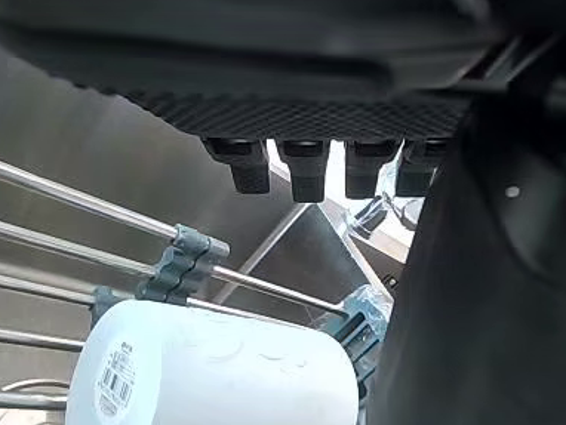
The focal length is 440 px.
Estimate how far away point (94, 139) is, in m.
0.343
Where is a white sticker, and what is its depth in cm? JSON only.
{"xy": [116, 379], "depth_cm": 17.8}
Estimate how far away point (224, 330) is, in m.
0.189
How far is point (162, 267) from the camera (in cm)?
25.4
